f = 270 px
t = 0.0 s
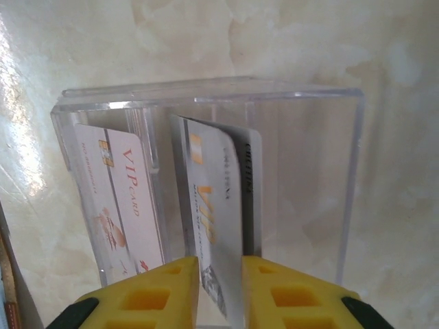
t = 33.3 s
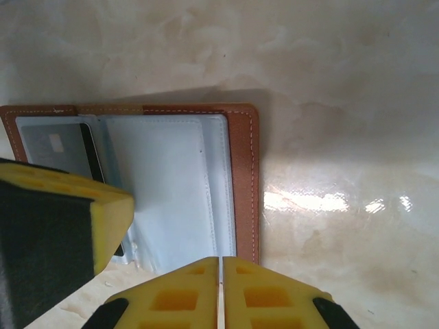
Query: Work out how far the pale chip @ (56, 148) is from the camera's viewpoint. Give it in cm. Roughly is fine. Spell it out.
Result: Fifteen centimetres
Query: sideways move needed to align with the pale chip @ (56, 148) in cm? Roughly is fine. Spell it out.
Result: Left: nine centimetres
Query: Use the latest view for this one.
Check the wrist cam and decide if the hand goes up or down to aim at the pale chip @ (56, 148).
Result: Up
